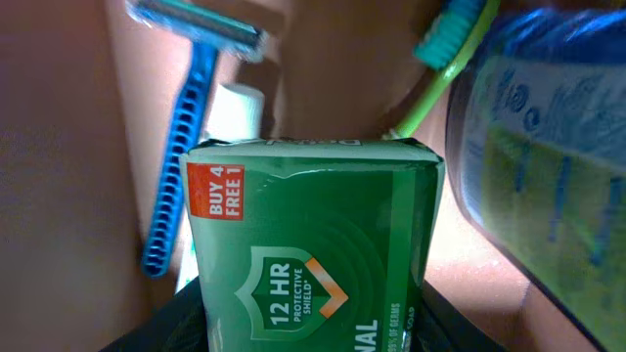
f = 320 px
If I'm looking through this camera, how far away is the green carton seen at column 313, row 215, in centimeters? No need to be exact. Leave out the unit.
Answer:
6
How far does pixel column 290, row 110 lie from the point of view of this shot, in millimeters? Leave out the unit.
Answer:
124
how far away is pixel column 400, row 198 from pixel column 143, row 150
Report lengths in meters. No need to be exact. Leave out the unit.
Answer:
0.11
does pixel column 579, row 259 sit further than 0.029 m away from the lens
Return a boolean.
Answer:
True
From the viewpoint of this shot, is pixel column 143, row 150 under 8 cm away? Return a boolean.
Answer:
False
